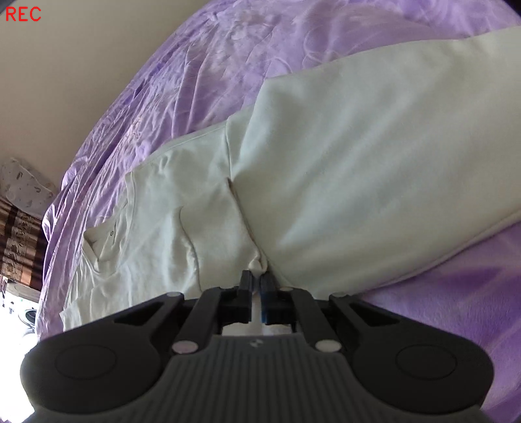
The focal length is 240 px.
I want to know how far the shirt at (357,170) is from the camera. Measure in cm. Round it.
It's about 14cm away.

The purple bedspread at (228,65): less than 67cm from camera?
Yes

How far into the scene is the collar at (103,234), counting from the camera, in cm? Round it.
It's 34cm away.

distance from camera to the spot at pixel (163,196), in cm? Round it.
The spot at pixel (163,196) sits about 26cm away.

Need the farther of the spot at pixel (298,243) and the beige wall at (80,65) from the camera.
My answer is the beige wall at (80,65).

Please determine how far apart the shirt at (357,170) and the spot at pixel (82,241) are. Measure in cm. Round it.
Estimated: 43cm.

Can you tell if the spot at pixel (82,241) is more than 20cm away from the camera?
Yes

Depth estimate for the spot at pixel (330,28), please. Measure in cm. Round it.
The camera is 19cm from the spot at pixel (330,28).

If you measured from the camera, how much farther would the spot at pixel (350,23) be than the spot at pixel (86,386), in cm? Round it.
Depth difference is 14cm.

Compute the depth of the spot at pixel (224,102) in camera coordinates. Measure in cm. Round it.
26cm or so.

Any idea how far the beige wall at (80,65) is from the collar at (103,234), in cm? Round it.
156cm

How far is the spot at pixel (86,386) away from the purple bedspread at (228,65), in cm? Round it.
Straight line: 35cm.

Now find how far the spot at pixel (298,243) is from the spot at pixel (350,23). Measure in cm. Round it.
Roughly 23cm.

